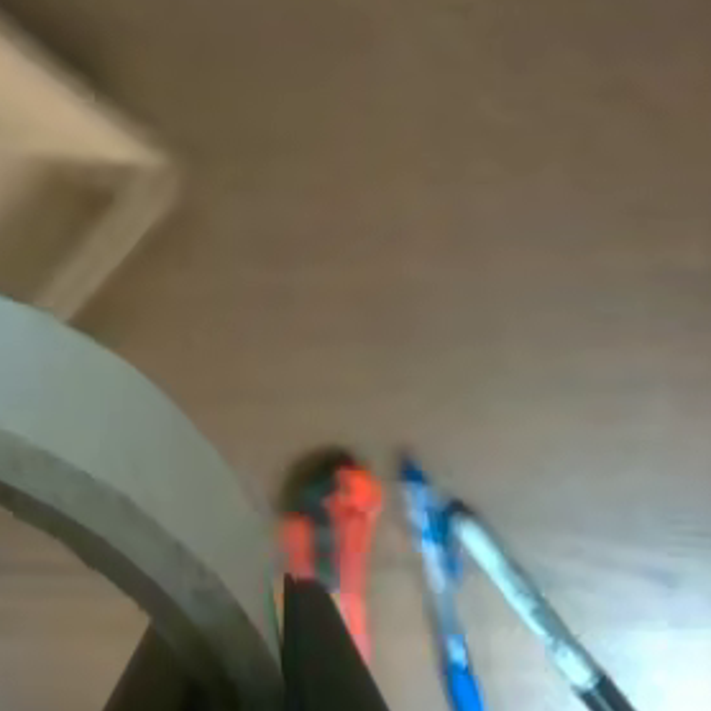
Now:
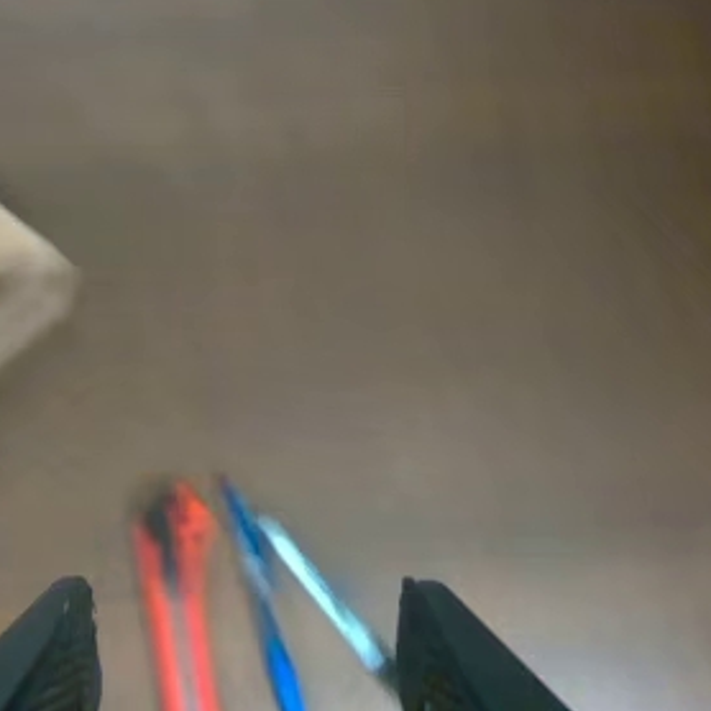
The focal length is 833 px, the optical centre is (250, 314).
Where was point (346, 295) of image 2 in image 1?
[591, 163]
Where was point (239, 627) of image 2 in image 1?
[409, 626]
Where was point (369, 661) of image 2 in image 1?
[577, 677]
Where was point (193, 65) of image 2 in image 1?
out of view
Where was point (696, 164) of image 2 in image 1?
out of view
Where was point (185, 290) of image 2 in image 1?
[340, 159]
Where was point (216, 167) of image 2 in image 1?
out of view
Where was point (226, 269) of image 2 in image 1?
[403, 125]
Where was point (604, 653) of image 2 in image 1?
out of view
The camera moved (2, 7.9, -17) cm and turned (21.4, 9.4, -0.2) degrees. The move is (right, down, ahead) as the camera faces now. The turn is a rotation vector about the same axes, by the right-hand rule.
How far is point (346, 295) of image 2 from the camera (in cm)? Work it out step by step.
In image 1: (591, 163)
Lens distortion: small
Without the rotation = (591, 163) rotated by (-21.4, -9.4, 0.2) degrees = (440, 479)
Disparity in y = 479 - 295 = 184 px
Pixels from centre = 479 - 314 = 165 px
Depth = (focal length × move down - pixels from centre × move ahead) / disparity = (833 × 7.9 - 165 × (-17)) / 184 = (6580.7 - (-2805)) / 184 = 9385.7 / 184 = 51.0 cm
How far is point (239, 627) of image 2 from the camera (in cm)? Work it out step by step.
In image 1: (409, 626)
Lens distortion: small
Without the rotation = (409, 626) rotated by (-21.4, -9.4, 0.2) degrees = (289, 1051)
Disparity in y = 1051 - 627 = 424 px
Pixels from centre = 1051 - 314 = 737 px
Depth = (focal length × move down - pixels from centre × move ahead) / disparity = (833 × 7.9 - 737 × (-17)) / 424 = (6580.7 - (-12529)) / 424 = 19109.7 / 424 = 45.1 cm
